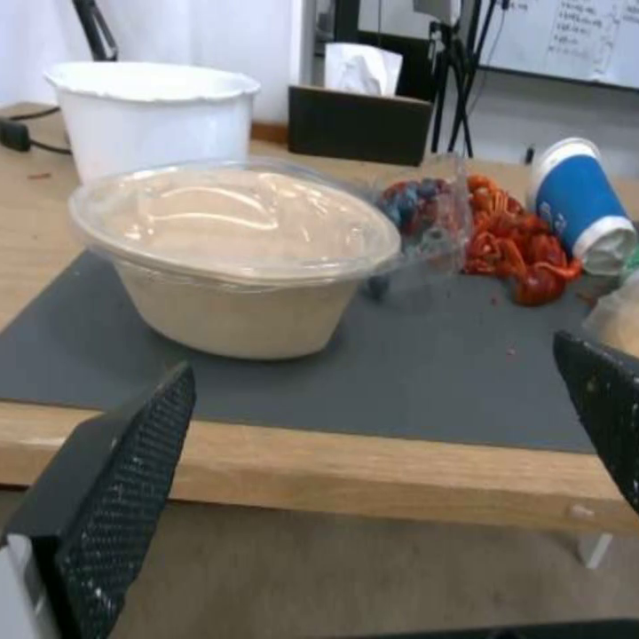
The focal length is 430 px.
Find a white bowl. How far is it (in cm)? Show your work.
Pixel: (136, 116)
Edges: (65, 123), (253, 96)
Size in pixels = sqrt((253 - 65)^2 + (123 - 96)^2) = 190 px
Physical size ≈ 19.3 cm
Distance = focal length * physical size / size in pixels = 430 * 19.3 / 190 = 43.7 cm
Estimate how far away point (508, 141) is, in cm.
265.9
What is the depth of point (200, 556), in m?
1.046
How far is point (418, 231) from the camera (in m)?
0.440
